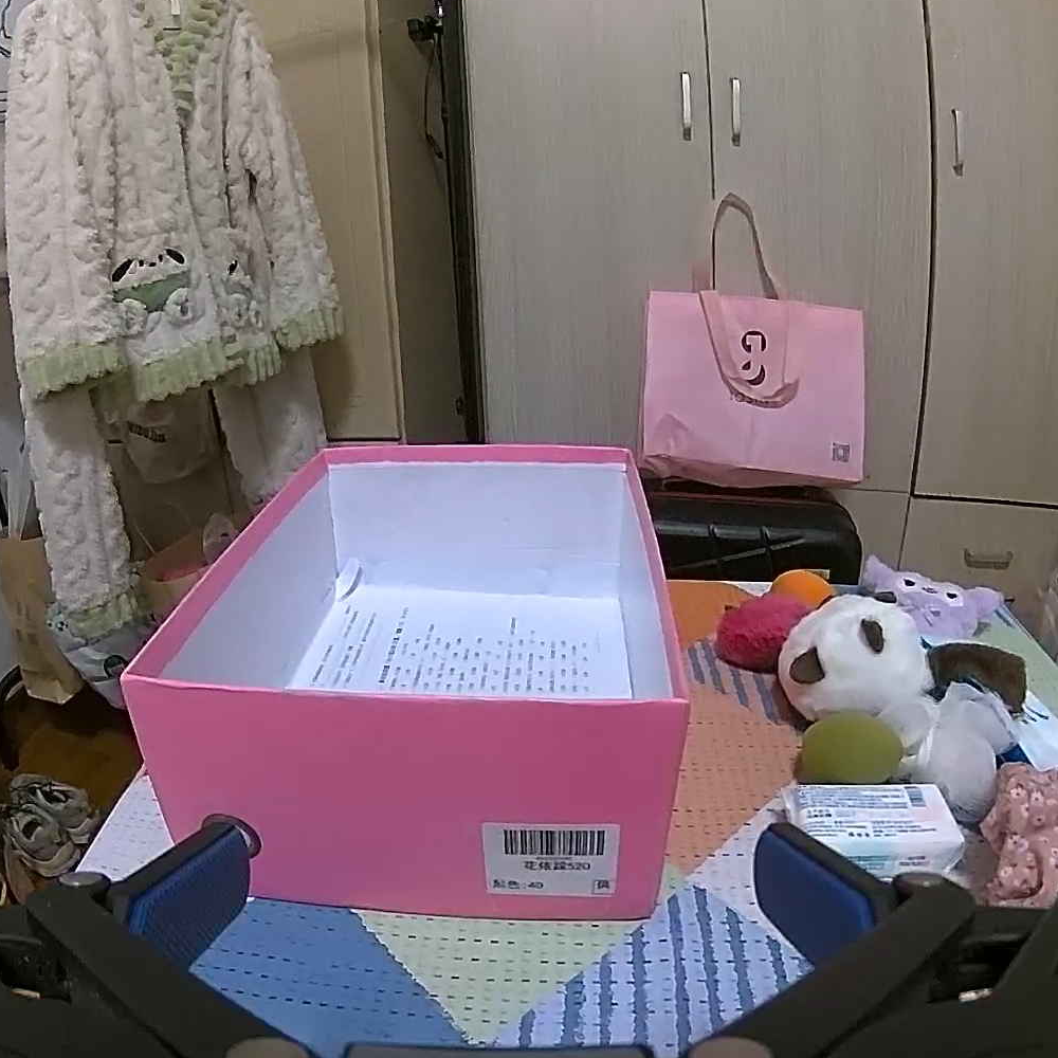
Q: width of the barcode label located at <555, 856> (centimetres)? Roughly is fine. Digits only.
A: 5
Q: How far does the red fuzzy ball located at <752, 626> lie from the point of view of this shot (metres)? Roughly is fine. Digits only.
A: 0.44
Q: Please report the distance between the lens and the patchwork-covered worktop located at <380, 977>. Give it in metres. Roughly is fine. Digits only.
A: 0.28
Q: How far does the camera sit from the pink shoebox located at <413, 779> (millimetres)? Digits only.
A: 270
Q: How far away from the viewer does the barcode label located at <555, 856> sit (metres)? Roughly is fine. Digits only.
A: 0.28
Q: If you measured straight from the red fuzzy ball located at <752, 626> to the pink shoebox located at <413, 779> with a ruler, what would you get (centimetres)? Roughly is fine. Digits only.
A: 25
